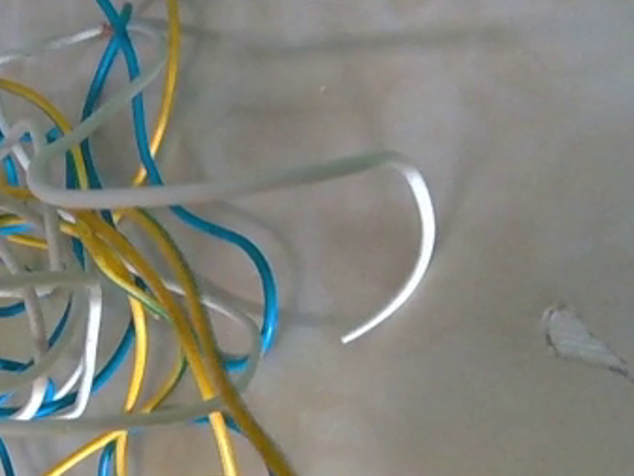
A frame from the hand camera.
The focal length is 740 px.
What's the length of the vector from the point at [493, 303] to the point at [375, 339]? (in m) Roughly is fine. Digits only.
0.02
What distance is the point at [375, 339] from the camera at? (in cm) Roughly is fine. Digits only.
11
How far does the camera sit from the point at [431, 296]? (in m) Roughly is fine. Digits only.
0.10
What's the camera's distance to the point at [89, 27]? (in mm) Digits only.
159
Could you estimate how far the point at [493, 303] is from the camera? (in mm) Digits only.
98
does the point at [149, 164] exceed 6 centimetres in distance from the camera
yes
